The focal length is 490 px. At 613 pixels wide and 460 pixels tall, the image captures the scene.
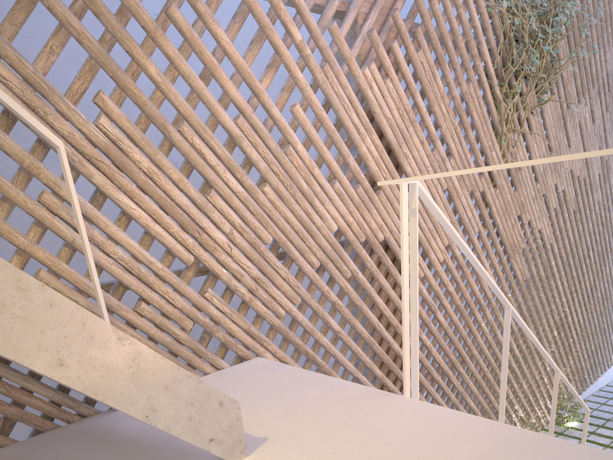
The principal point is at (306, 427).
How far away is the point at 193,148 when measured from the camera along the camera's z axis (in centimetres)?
137

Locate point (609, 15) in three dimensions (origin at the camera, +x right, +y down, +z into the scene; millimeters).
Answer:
(1937, -2637, 3152)

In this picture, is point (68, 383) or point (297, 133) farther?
point (297, 133)

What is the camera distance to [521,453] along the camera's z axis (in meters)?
0.90

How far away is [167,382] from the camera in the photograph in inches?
32.7

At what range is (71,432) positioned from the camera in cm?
121

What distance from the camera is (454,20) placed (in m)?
2.04

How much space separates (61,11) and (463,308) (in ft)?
6.88

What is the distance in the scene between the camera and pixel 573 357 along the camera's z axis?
4251 millimetres

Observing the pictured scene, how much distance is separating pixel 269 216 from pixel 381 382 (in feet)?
3.25

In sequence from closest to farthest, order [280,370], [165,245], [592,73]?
[165,245]
[280,370]
[592,73]

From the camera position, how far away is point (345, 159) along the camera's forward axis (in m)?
1.79

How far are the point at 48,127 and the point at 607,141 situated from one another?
4061 millimetres

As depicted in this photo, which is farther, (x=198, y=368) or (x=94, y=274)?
(x=198, y=368)

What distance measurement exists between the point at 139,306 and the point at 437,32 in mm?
1825

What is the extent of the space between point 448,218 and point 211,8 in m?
1.36

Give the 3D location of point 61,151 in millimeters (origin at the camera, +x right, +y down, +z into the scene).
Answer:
(-546, -616, 1096)

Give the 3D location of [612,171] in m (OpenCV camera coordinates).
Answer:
(2.40, -2.01, 3.86)

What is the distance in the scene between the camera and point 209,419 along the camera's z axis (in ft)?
2.98

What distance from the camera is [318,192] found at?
67.5 inches

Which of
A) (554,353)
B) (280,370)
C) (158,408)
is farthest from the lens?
(554,353)

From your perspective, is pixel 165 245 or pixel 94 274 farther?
pixel 165 245

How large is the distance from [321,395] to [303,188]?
32.4 inches
